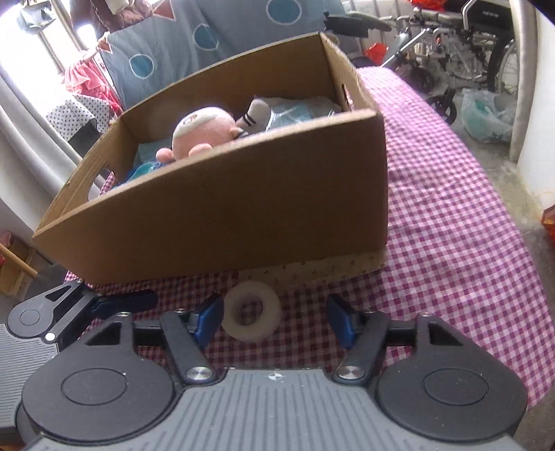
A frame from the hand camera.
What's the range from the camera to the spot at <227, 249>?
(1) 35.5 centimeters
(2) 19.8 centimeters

2

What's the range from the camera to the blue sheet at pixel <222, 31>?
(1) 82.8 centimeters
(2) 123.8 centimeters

2

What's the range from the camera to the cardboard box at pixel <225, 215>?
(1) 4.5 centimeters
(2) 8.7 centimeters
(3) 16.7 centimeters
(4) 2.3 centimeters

3

